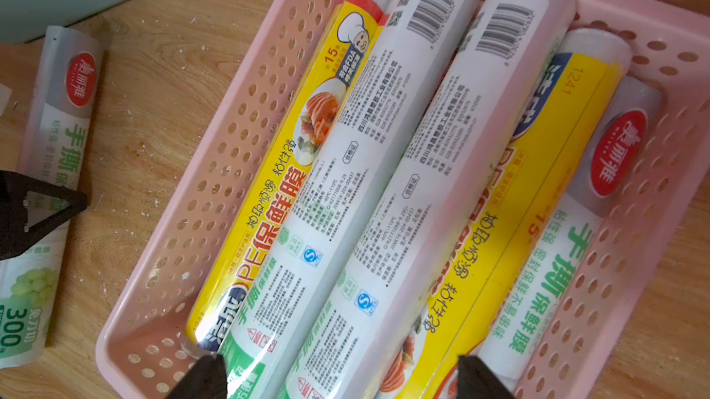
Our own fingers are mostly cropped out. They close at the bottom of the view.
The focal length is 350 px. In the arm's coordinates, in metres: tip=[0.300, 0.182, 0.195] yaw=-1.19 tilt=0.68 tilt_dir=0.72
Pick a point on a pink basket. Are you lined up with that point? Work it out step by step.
Pink basket: pixel (695, 54)
Going straight down, the gripper lands at: (394, 315)
Gap right in the picture ≈ 0.156 m
Gap up in the picture ≈ 0.127 m
Picture right, in the arm's axes = (cos(yaw), sin(yaw)) = (cos(-1.19), sin(-1.19)) = (0.372, -0.928)
Picture up, in the arm's axes = (-sin(yaw), cos(yaw)) = (0.928, 0.372)
Move = gap right * picture right + gap up * picture up = 0.156 * (0.372, -0.928) + 0.127 * (0.928, 0.372) = (0.176, -0.098) m
New position = tip + move = (0.300, 0.182) + (0.176, -0.098) = (0.476, 0.084) m
Length of the move = sqrt(0.176^2 + (-0.098)^2) = 0.201 m
Lined up (within 0.02 m)? 0.201 >= 0.02, so no
